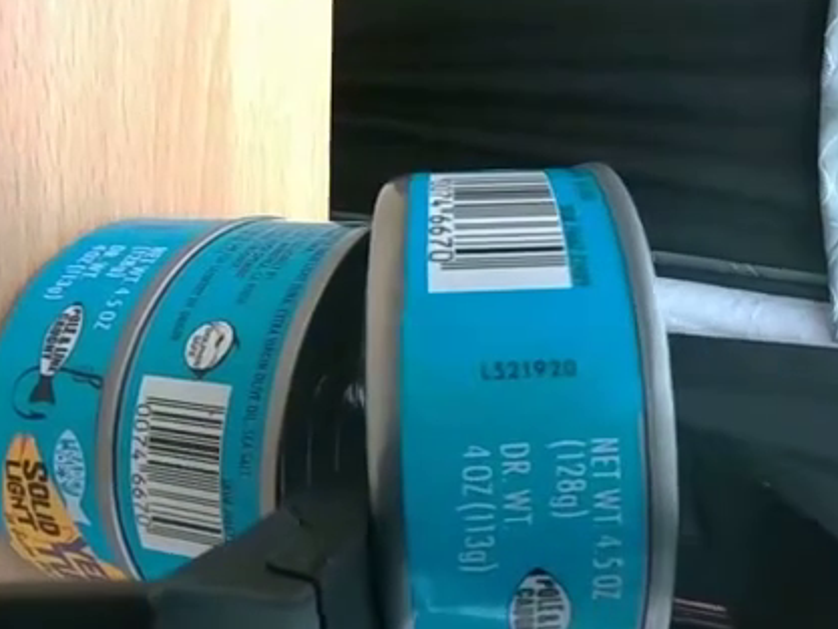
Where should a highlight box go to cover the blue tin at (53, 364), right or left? left
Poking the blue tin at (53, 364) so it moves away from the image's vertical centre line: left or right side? right
